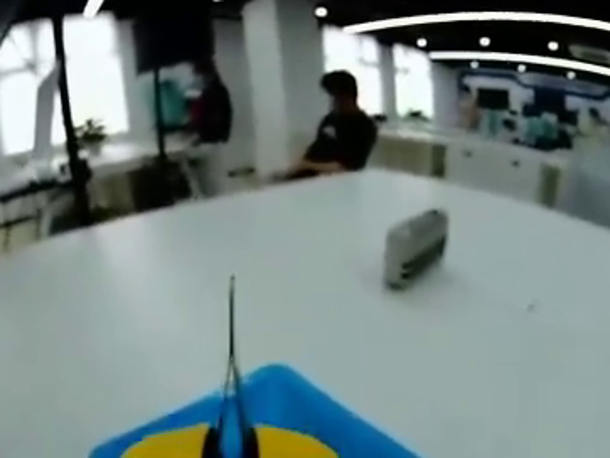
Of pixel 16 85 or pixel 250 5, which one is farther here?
pixel 250 5

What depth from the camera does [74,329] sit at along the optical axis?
11.89 inches

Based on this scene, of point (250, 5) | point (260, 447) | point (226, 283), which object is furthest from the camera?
point (250, 5)

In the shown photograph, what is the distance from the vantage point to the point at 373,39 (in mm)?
5171

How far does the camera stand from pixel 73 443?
17.3cm

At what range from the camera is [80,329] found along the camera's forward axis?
0.303 metres

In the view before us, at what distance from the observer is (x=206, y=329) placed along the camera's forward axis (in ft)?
1.057

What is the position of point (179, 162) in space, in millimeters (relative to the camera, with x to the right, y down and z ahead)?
(-799, -441, 2181)

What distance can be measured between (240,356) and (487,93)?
5.414 metres

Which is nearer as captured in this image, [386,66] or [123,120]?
[123,120]

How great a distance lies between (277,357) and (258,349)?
0.020 metres

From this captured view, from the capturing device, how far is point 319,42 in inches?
150.16

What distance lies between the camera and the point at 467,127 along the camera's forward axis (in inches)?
188.69

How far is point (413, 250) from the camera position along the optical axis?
394mm

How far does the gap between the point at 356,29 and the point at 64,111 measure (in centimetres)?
508.4

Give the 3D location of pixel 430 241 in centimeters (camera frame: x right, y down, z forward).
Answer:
(15.6, 1.4, 42.1)

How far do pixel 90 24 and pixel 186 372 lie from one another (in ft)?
14.379
